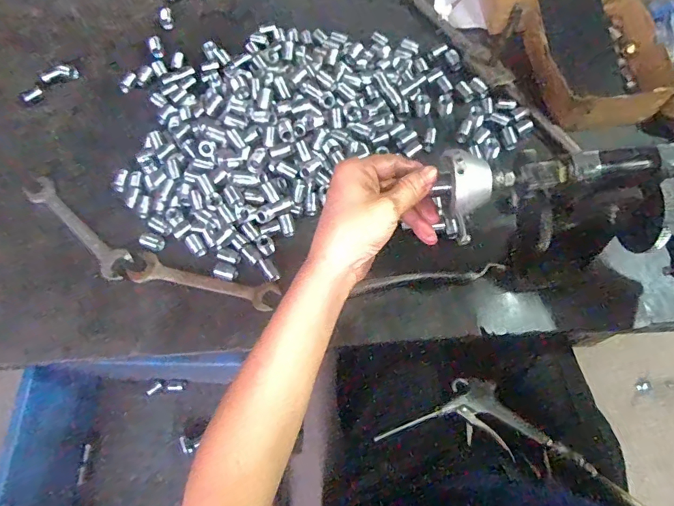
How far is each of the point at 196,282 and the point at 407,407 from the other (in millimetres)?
306

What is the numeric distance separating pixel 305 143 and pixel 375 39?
224mm

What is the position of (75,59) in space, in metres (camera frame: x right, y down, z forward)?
(-0.376, -0.275, 0.667)

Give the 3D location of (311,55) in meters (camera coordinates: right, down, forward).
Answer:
(-0.035, -0.262, 0.621)

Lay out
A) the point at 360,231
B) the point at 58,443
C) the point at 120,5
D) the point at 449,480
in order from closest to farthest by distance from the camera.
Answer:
the point at 360,231 → the point at 449,480 → the point at 58,443 → the point at 120,5

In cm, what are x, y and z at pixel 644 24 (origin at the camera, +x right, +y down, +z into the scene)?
(38.7, -28.5, 58.8)

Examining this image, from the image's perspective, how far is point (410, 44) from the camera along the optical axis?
0.636 meters

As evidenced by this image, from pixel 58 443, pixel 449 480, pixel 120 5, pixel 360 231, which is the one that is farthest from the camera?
pixel 120 5

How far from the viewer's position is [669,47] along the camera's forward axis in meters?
0.572

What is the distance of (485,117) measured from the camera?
58.3cm

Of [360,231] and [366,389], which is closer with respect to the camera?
[360,231]

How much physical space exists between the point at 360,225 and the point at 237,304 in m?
0.217

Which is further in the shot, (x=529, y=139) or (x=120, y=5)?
(x=120, y=5)

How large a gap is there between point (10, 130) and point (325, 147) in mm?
429

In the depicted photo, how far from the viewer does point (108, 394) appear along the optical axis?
0.647 meters

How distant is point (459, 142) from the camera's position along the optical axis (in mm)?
577

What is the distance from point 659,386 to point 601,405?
14.3cm

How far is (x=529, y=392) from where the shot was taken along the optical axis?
1.787 feet

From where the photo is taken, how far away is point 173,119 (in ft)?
1.912

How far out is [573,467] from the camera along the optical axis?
1.639 feet

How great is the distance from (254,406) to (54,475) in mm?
469

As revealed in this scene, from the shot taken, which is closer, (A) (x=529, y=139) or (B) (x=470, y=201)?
(B) (x=470, y=201)

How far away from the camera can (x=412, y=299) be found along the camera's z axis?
0.604 m
